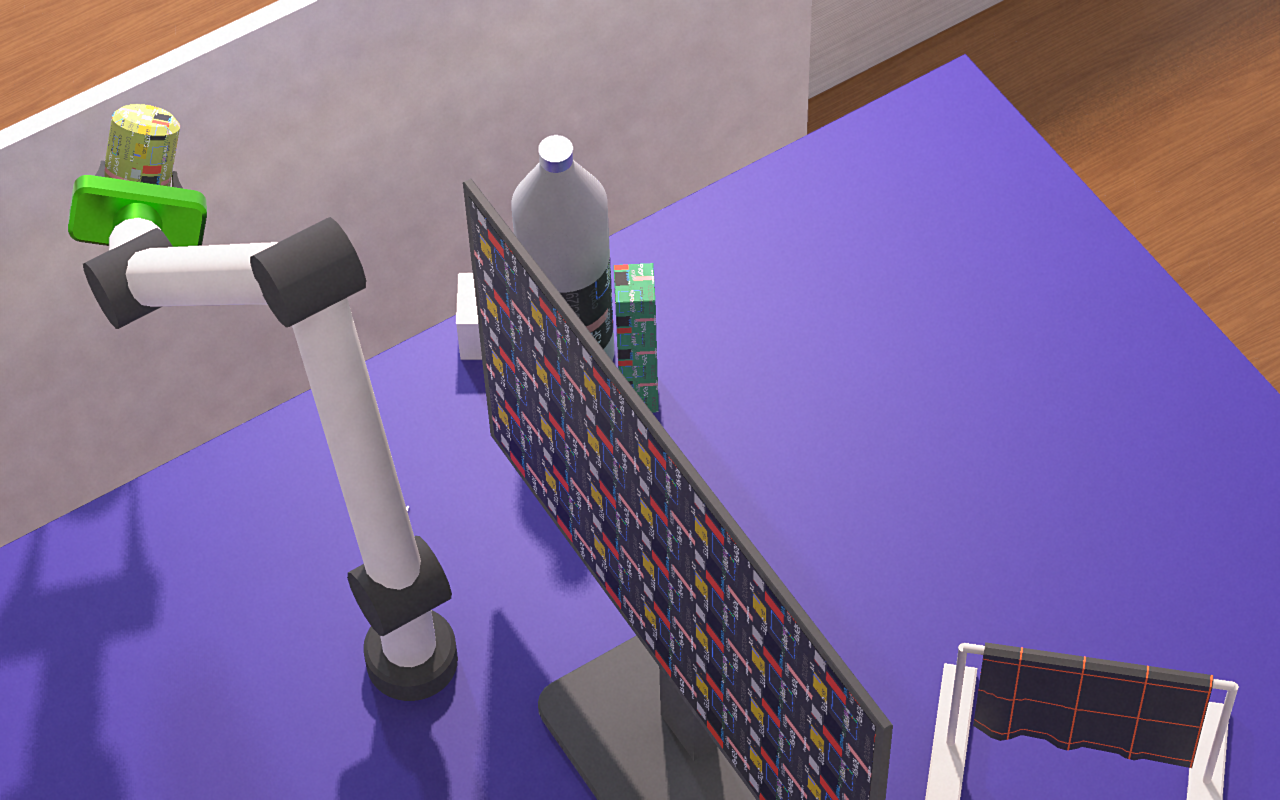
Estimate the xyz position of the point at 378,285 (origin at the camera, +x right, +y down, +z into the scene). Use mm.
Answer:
(-294, -129, 3389)

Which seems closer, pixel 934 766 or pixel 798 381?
pixel 934 766

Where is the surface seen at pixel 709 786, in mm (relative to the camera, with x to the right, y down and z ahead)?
(61, 341, 2663)

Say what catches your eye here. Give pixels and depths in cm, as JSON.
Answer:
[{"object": "box", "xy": [637, 329], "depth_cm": 279.0}]

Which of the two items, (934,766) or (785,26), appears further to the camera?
(785,26)

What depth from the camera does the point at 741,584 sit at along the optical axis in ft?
7.467

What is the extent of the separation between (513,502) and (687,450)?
0.174 metres

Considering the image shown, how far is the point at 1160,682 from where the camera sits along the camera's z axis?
2519 mm

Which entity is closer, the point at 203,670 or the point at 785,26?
the point at 203,670

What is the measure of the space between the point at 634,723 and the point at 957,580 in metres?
0.335

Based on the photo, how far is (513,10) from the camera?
124.76 inches

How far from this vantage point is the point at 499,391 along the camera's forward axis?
8.641ft

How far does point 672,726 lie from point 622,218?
1015 mm

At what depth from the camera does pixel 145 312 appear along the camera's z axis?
2563mm

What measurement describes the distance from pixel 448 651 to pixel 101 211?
49.9cm

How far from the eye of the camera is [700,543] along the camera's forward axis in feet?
7.610

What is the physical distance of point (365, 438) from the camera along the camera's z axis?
248.0 centimetres

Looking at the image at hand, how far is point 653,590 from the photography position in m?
2.497
